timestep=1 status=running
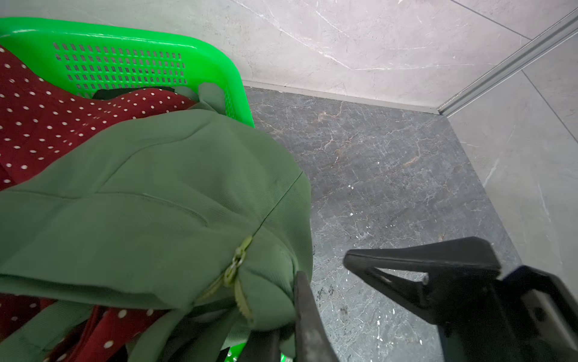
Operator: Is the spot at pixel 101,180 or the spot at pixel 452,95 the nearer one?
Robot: spot at pixel 101,180
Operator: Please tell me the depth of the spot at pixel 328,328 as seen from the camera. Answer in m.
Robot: 0.288
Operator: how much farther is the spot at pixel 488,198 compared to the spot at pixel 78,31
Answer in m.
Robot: 0.328
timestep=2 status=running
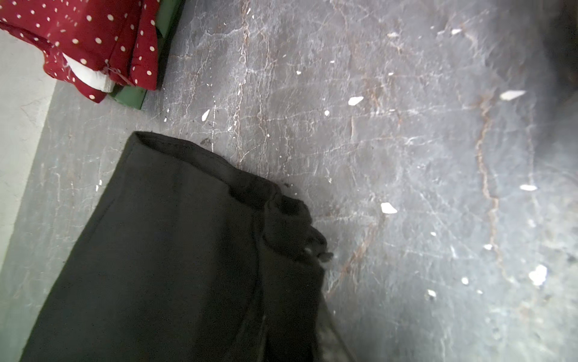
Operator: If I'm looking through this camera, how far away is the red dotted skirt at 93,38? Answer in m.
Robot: 0.143
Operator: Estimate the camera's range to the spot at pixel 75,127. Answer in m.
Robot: 0.251
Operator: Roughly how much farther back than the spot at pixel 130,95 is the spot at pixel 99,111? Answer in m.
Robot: 0.045
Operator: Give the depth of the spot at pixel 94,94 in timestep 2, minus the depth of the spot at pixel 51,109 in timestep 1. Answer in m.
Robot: -0.049
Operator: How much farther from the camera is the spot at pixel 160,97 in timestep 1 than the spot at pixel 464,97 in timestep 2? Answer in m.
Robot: 0.164
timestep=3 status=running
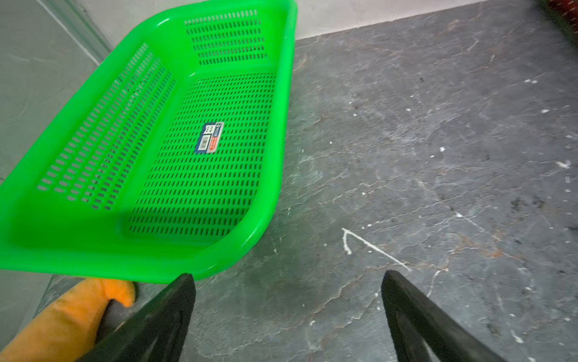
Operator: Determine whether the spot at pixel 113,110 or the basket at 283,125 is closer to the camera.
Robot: basket at 283,125
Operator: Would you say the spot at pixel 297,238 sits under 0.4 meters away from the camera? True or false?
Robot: true
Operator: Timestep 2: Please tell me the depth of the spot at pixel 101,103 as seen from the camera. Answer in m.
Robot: 0.227
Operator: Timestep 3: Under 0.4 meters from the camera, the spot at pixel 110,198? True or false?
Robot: true
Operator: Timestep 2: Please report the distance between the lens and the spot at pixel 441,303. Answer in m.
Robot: 0.076
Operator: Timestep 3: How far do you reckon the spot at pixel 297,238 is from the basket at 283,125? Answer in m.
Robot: 0.116
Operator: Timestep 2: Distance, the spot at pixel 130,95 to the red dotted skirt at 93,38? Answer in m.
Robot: 0.046
